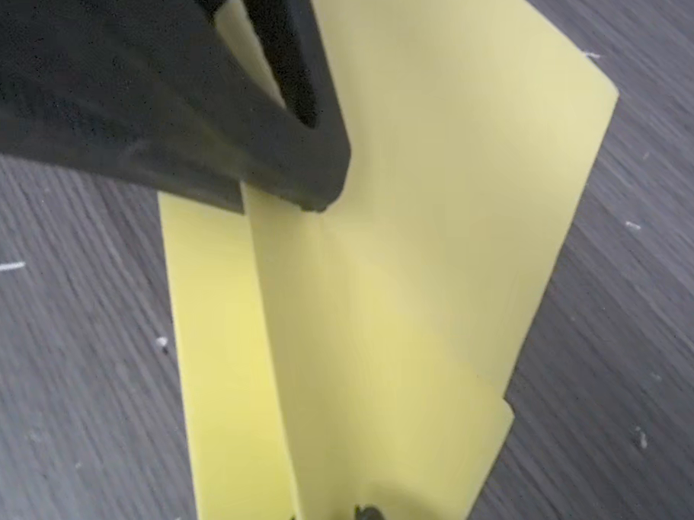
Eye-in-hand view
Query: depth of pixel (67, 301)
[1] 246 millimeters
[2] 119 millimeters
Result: [2] 119 millimeters
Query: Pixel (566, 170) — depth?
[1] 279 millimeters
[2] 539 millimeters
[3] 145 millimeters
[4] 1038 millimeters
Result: [3] 145 millimeters
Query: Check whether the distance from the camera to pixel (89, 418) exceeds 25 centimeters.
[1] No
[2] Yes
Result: [1] No
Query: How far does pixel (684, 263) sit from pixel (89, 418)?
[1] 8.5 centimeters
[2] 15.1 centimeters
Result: [2] 15.1 centimeters
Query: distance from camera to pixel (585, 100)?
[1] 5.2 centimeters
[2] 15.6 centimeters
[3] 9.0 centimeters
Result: [2] 15.6 centimeters
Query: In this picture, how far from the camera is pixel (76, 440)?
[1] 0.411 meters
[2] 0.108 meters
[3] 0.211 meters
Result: [2] 0.108 meters
